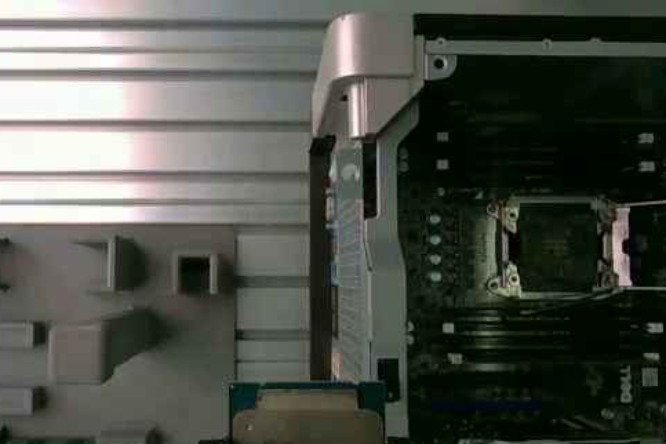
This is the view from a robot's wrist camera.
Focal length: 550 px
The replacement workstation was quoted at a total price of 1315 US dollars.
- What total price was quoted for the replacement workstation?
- The quoted total price was 1315 US dollars.
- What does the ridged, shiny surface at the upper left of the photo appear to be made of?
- Metal, probably aluminium
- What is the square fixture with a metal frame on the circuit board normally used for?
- It is normally used to hold a processor and connect it to the motherboard.
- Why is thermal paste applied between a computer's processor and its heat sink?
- It fills tiny air gaps so that heat passes more efficiently from the processor to the heat sink.
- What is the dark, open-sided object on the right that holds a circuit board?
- It is a desktop computer case.
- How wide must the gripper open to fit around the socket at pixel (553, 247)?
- About 59 millimetres.
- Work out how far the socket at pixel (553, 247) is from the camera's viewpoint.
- 396 millimetres, roughly.
